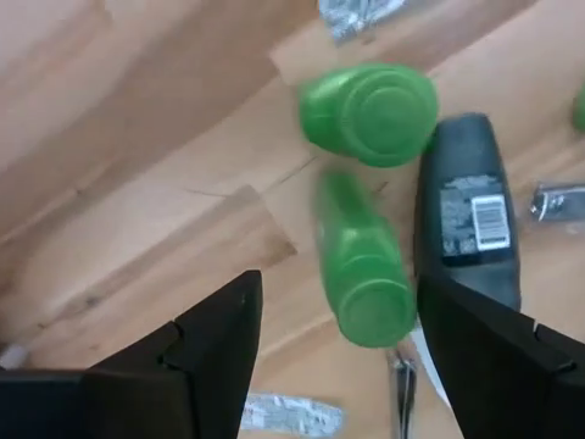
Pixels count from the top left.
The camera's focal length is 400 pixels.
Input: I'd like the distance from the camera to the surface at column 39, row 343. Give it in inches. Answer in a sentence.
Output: I'd estimate 8.7 inches.
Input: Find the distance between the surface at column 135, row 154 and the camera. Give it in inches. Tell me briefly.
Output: Around 7.3 inches.
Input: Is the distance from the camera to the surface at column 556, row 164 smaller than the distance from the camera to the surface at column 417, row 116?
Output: No.
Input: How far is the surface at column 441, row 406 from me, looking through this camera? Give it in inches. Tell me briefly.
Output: 9.6 inches or so.
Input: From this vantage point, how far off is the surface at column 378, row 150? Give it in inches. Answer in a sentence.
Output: Its depth is about 3.6 inches.
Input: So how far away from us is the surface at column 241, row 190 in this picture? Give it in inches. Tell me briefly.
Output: Estimated at 7.5 inches.
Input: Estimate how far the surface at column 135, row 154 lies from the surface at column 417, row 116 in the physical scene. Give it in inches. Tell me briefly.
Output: Best guess: 5.5 inches.
